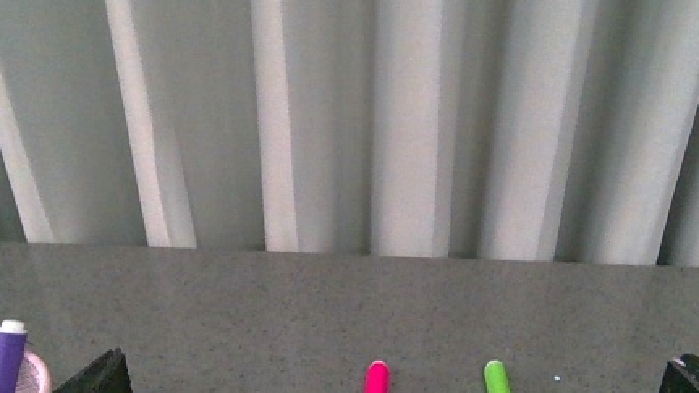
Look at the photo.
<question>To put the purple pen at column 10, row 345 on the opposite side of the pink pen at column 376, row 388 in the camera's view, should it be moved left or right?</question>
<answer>right</answer>
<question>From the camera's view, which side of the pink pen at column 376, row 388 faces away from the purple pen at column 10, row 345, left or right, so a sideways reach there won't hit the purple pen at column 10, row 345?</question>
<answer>right</answer>
